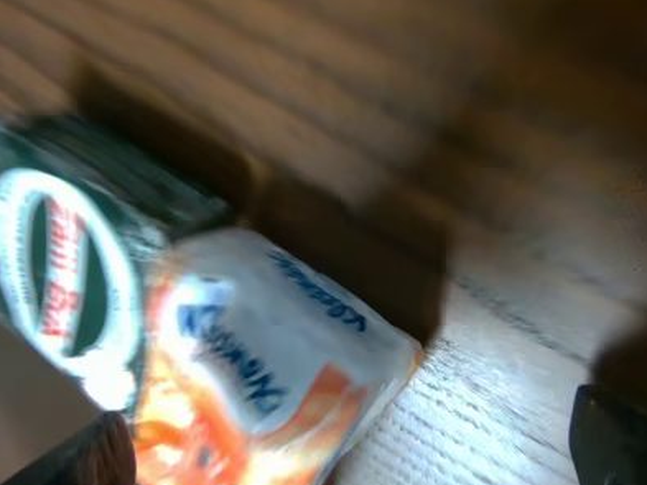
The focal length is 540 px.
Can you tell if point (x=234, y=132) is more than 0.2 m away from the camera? No
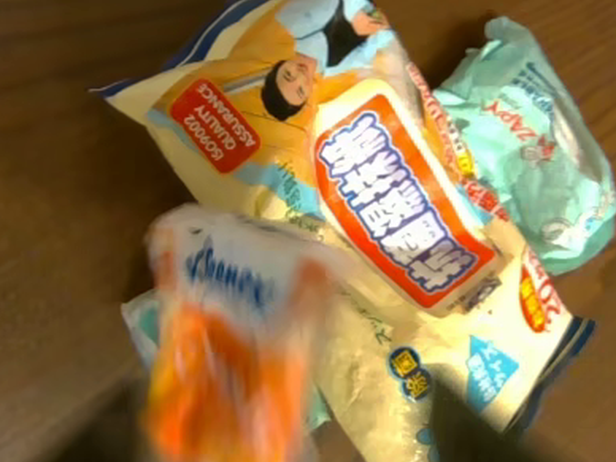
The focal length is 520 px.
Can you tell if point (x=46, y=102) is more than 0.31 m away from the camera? No
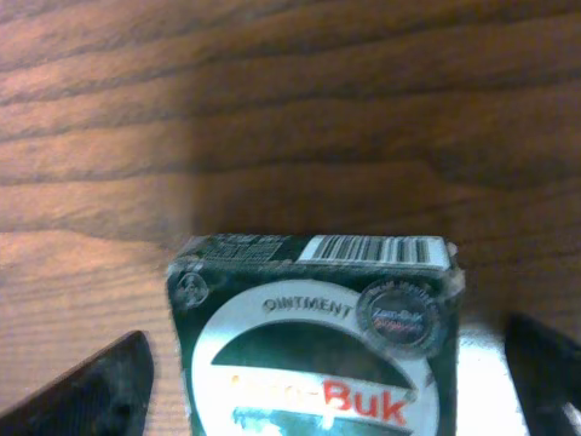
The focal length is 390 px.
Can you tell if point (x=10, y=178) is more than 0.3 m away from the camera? No
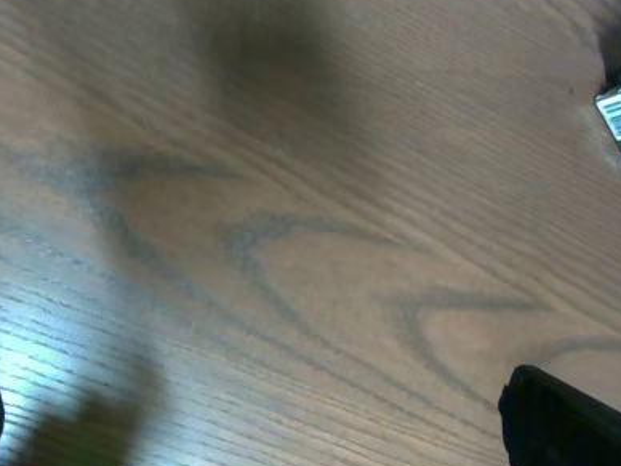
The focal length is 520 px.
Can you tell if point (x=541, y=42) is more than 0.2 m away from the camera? Yes
